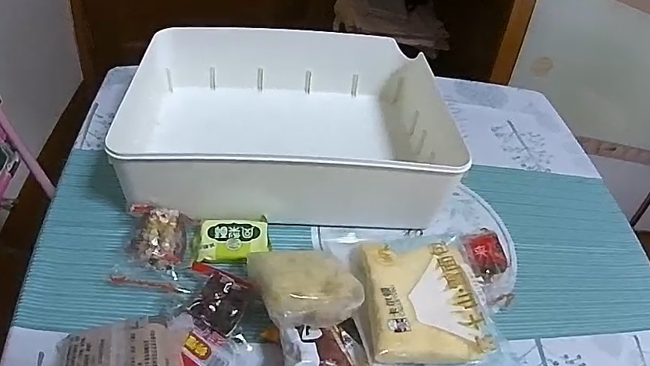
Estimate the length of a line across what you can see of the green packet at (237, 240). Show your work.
Real size ≈ 6.3 cm
Edge pixels: (193, 241), (268, 240)
Size in the image = sqrt((268 - 193)^2 + (241 - 240)^2) = 75 px
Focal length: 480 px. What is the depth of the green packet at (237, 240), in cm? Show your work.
Depth = focal length * real size / size in the image = 480 * 6.3 / 75 = 40.3 cm
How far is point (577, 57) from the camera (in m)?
0.925
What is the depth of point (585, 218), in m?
0.473
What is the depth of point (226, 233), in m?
0.407
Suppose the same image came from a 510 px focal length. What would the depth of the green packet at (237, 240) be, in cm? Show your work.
Depth = focal length * real size / size in the image = 510 * 6.3 / 75 = 42.8 cm
